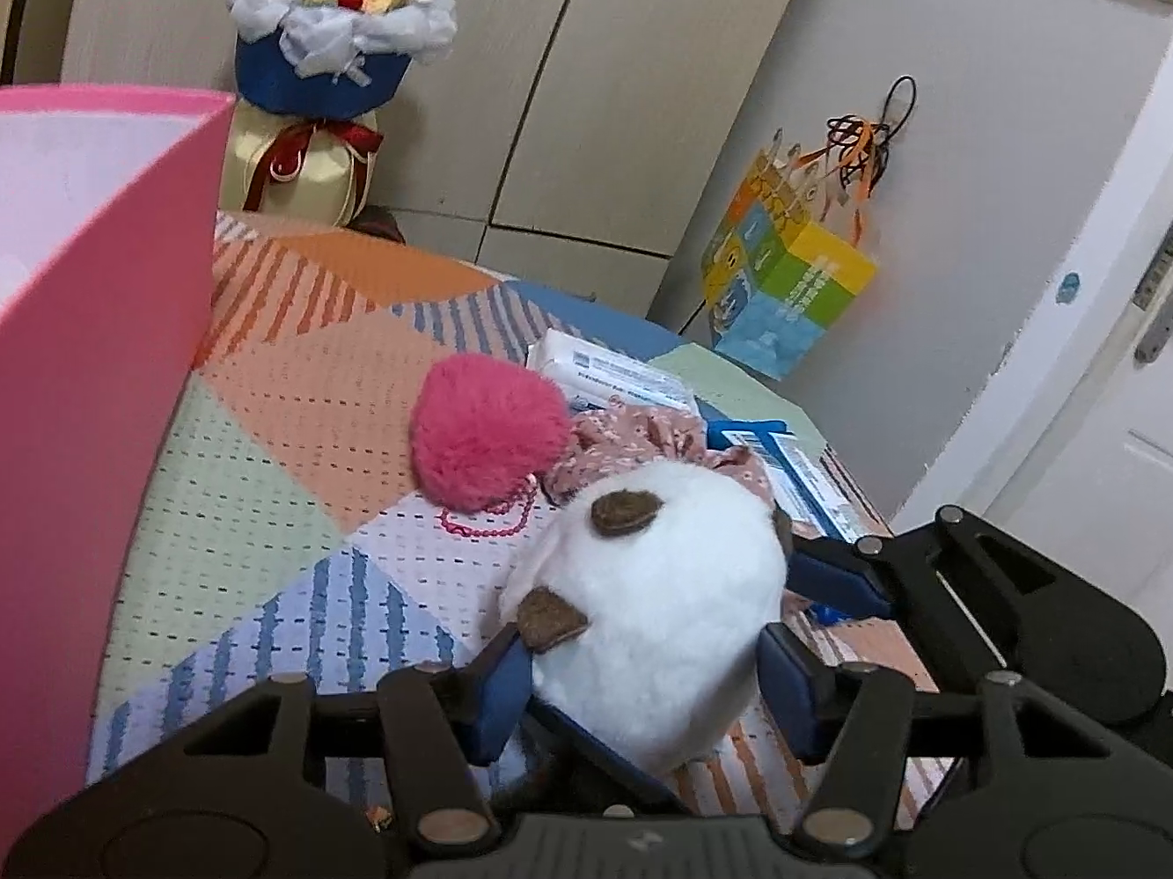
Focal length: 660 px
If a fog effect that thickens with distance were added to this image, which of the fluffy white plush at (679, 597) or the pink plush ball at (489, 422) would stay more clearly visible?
the fluffy white plush
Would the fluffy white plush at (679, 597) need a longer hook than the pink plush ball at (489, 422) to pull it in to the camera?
no
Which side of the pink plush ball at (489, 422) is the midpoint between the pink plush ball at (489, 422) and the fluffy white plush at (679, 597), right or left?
right
